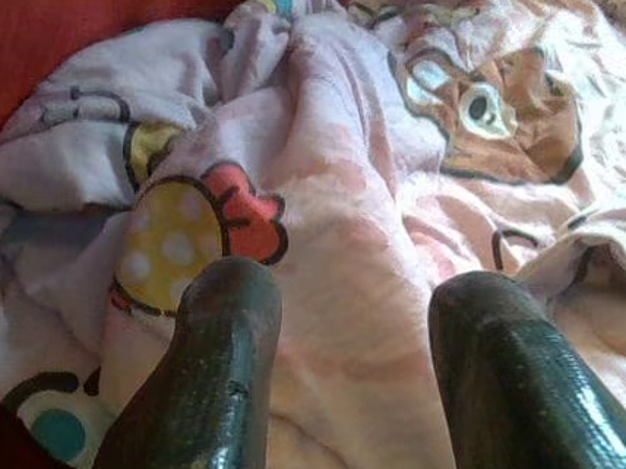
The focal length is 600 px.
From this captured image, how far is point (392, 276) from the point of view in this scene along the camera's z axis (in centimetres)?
26.6

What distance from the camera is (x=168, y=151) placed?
12.61 inches

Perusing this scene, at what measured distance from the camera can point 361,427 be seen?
10.10 inches

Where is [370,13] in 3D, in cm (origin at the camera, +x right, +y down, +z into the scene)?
(7.8, -30.3, 82.3)

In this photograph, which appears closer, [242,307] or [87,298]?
[242,307]

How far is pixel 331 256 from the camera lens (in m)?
0.265

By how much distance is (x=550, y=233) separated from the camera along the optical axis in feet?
1.257

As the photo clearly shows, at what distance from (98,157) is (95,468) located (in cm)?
26.8

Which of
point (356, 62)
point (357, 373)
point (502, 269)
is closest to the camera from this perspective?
point (357, 373)

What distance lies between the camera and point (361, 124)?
0.361 metres

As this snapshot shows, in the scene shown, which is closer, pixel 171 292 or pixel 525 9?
pixel 171 292

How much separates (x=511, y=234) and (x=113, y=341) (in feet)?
0.799

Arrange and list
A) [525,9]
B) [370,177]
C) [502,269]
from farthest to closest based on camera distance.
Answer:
[525,9], [502,269], [370,177]

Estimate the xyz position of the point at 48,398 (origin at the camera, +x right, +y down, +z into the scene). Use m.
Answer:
(-0.127, 0.079, 0.278)

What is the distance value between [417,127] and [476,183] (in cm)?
5.7

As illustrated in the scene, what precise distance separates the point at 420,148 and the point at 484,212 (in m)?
0.065

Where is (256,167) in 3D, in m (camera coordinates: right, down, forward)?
(-0.028, -0.032, 0.289)

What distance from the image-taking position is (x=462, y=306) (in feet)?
0.296

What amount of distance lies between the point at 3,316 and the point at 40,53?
0.137 meters

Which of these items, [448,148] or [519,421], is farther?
[448,148]

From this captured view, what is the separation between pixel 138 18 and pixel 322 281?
23.8cm

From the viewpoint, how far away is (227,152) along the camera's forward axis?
29.4 centimetres

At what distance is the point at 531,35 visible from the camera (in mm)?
604
